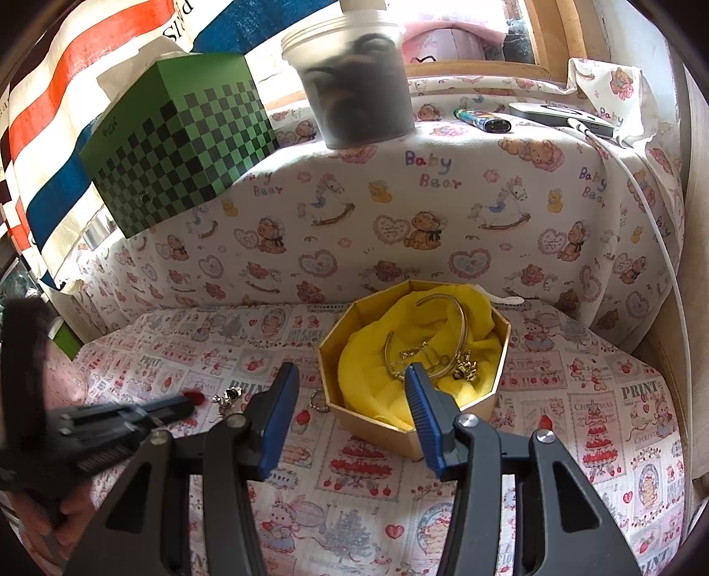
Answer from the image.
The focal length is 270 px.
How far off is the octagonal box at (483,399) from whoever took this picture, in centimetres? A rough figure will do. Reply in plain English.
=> The depth is 12 cm.
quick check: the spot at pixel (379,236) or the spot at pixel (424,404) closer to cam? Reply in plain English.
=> Closer: the spot at pixel (424,404)
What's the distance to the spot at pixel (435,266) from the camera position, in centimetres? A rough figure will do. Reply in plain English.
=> Estimated at 22 cm.
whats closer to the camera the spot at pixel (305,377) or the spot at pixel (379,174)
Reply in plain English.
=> Looks like the spot at pixel (379,174).
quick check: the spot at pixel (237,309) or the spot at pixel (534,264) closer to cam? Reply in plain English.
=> The spot at pixel (534,264).
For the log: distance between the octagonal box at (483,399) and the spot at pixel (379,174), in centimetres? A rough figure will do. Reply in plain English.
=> Somewhere around 15 cm.
